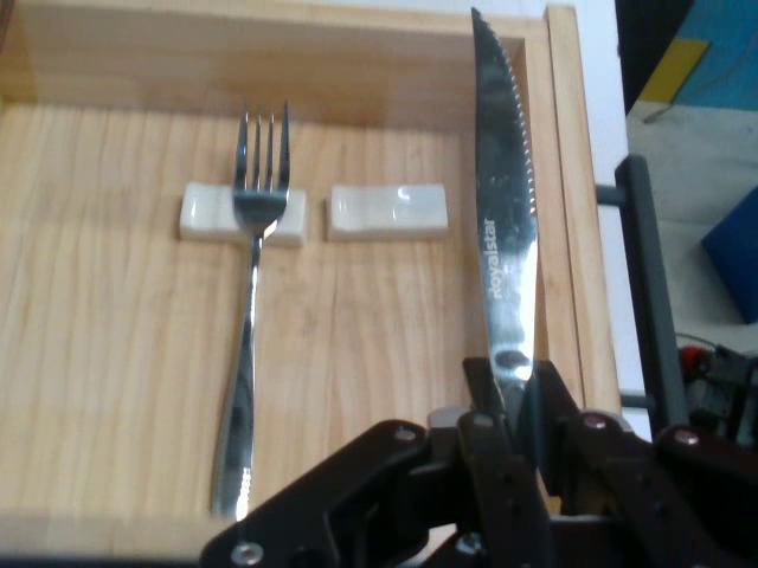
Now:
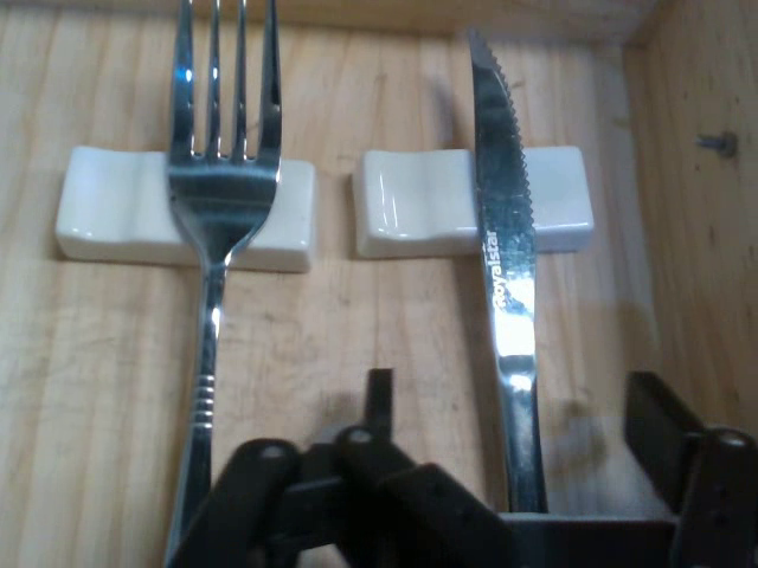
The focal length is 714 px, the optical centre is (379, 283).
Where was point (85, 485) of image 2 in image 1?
[192, 345]
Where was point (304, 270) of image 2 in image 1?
[300, 246]
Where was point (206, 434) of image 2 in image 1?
[251, 321]
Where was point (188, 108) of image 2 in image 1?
[244, 163]
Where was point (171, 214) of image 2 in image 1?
[234, 216]
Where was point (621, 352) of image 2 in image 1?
[464, 290]
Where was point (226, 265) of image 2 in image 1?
[262, 241]
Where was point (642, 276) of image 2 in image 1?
[479, 253]
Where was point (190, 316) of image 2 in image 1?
[242, 269]
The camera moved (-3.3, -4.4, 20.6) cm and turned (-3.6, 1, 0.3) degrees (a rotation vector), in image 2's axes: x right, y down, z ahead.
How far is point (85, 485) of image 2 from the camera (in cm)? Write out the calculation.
In image 1: (192, 345)
Lens distortion: small
Without the rotation = (192, 345) rotated by (3.6, -1, -0.3) degrees = (180, 301)
Shift in y = 301 - 485 = -184 px
Pixels from centre = 301 - 283 = 18 px
Depth = (focal length * move down - pixels from centre * move ahead) / shift = (714 * (-4.4) - 18 * 20.6) / (-184) = (-3141.6 - 370.8) / (-184) = -3512.4 / (-184) = 19.1 cm
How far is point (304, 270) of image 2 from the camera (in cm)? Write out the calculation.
In image 1: (300, 246)
Lens distortion: small
Without the rotation = (300, 246) rotated by (3.6, -1, -0.3) degrees = (287, 201)
Shift in y = 201 - 270 = -69 px
Pixels from centre = 201 - 283 = -82 px
Depth = (focal length * move down - pixels from centre * move ahead) / shift = (714 * (-4.4) - (-82) * 20.6) / (-69) = (-3141.6 - (-1689.2)) / (-69) = -1452.4 / (-69) = 21.0 cm
